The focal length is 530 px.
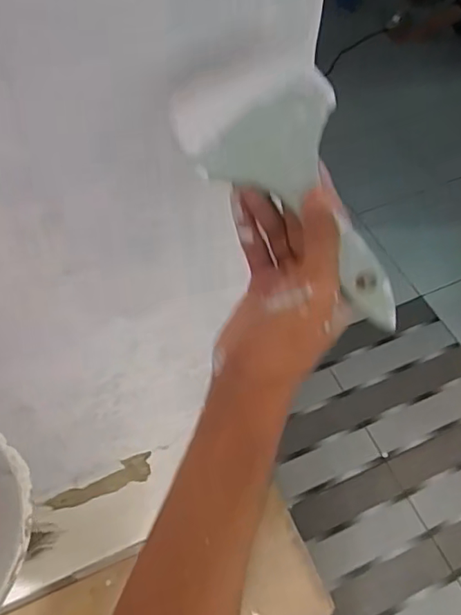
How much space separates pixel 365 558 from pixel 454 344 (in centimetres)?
74.6

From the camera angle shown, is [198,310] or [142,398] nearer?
[198,310]

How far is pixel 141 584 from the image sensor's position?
0.300 m

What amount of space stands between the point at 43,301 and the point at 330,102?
0.314 m

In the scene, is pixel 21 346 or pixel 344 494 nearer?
pixel 21 346

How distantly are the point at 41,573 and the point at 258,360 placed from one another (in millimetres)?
1102

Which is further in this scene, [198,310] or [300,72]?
[198,310]

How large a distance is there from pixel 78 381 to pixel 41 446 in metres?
0.150

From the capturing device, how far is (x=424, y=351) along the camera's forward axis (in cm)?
171.5

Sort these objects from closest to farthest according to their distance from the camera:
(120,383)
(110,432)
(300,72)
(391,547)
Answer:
(300,72), (120,383), (110,432), (391,547)

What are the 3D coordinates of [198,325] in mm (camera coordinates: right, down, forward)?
(-37, 21, 623)

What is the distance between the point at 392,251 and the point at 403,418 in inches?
27.16

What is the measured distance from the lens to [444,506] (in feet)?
4.712

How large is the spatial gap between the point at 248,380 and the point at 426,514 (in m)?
1.332

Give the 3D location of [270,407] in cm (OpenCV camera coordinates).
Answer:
(2.2, 5.5, 29.4)

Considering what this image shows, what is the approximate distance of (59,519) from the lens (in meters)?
0.960

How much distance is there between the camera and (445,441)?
1537 mm

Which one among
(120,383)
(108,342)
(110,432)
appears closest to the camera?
(108,342)

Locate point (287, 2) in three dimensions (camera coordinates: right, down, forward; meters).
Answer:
(0.039, -0.209, 0.354)

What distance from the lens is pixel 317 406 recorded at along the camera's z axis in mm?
1594

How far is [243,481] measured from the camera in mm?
293

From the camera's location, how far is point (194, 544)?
0.295 metres

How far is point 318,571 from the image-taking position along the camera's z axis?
1.335 metres
